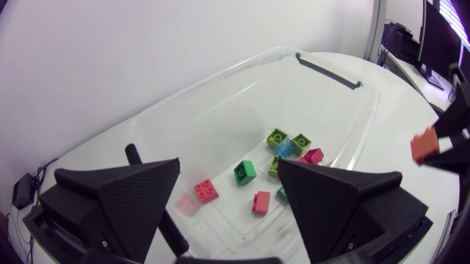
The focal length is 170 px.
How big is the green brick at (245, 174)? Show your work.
Actual size ≈ 3.8 cm
Edge pixels: (241, 161), (248, 182)
Size in the image = √((248 − 241)² + (182 − 161)²) = 22 px
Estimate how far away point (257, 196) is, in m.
0.228
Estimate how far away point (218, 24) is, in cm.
42.3
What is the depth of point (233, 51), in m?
0.505
